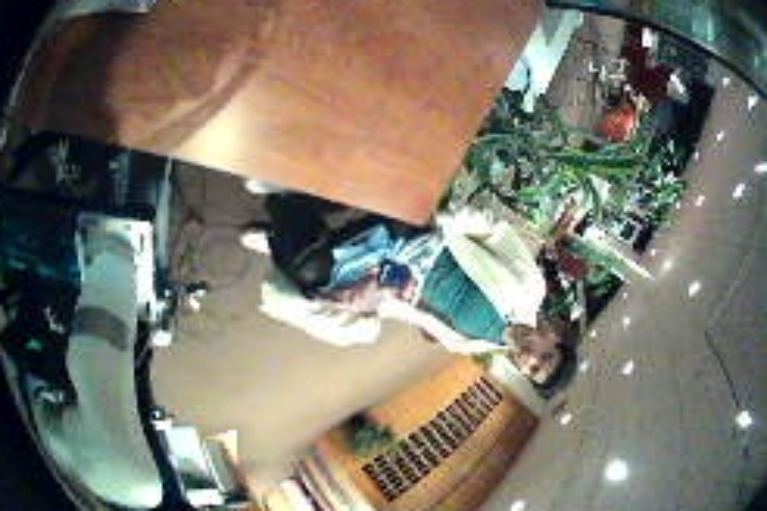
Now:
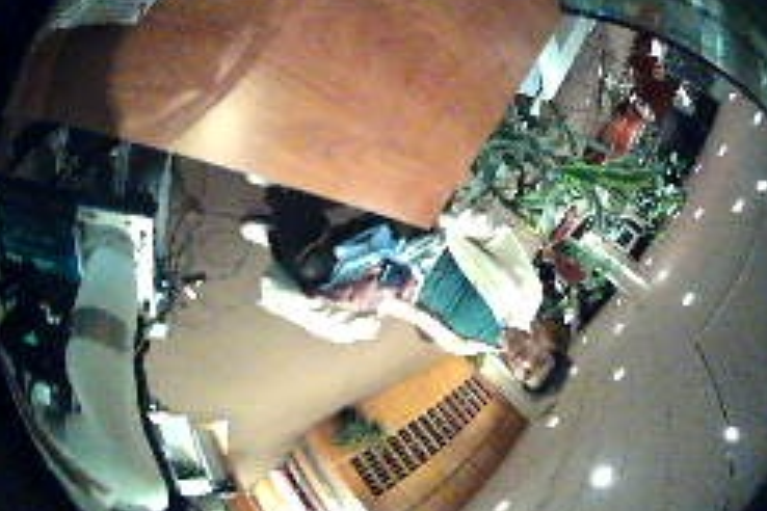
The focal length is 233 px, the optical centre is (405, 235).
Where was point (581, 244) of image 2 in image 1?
[584, 239]
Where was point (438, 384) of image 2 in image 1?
[447, 386]
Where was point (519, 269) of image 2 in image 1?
[519, 264]
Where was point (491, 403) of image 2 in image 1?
[501, 403]
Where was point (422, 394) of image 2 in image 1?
[432, 396]
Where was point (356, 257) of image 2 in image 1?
[355, 257]
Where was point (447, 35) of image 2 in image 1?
[431, 35]
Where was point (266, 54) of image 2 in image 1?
[262, 60]
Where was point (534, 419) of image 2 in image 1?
[546, 416]
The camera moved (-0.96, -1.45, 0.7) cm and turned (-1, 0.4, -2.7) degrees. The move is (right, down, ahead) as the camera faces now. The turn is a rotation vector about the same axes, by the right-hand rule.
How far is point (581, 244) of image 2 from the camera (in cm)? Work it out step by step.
In image 1: (584, 239)
Lens distortion: too large to triangulate
Depth by eye ~ 372.2 cm
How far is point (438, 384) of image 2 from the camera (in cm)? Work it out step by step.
In image 1: (447, 386)
Lens distortion: too large to triangulate
Depth by eye ~ 446.8 cm
